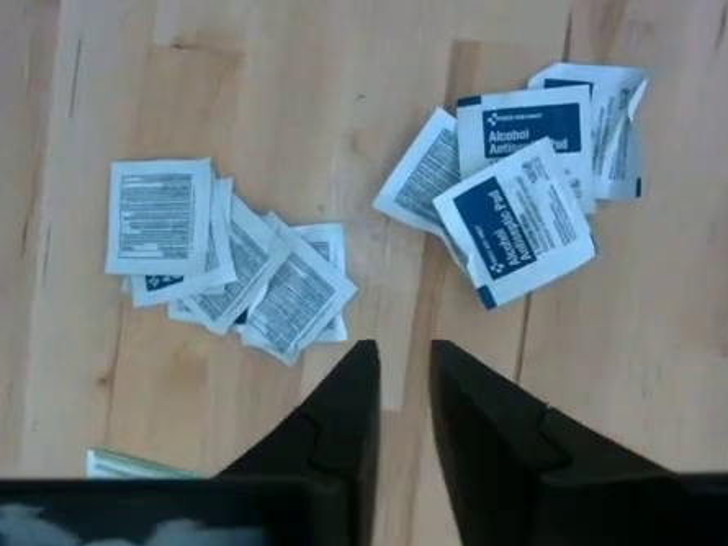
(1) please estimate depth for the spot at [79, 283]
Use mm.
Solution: 244mm
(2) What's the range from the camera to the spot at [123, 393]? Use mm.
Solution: 243mm
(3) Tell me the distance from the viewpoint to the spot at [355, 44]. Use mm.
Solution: 221mm
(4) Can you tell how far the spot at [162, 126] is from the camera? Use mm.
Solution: 235mm
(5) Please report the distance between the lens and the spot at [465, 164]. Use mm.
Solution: 212mm
